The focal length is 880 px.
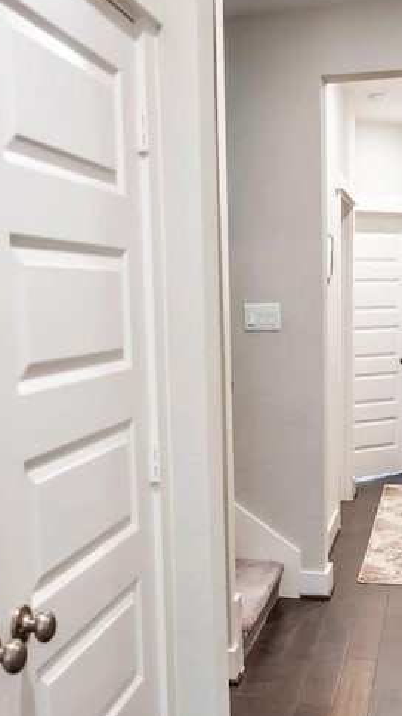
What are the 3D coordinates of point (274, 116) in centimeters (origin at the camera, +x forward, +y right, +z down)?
(400, 32, -103)

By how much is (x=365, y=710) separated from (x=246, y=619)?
656 mm

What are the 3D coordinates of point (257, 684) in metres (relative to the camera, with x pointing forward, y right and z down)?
(3.18, 0.21, 1.22)

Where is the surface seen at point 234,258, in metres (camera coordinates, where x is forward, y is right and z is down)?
(4.11, 0.15, -0.44)

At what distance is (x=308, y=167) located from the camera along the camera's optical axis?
3.99 metres

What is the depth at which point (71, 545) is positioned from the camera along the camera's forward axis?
1508 mm

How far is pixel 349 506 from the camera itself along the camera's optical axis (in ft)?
19.5

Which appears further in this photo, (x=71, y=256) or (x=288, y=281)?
(x=288, y=281)

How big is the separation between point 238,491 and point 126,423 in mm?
2441

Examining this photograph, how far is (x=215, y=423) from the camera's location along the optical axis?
6.88 feet

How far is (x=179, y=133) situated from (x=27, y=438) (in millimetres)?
908

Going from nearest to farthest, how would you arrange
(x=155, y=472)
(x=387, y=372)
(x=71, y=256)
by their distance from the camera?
(x=71, y=256), (x=155, y=472), (x=387, y=372)

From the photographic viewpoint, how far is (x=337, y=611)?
12.9 feet

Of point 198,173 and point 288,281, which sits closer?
point 198,173

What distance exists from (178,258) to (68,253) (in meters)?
0.48

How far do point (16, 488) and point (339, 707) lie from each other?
209 centimetres

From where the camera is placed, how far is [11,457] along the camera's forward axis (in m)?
1.30

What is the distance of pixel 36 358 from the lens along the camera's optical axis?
1399 millimetres

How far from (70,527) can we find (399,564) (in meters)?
3.49

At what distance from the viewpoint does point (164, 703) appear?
1.98 meters

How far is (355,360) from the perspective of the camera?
21.9 ft

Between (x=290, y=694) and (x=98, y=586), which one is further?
(x=290, y=694)

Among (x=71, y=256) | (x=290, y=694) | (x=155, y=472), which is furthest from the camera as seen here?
(x=290, y=694)
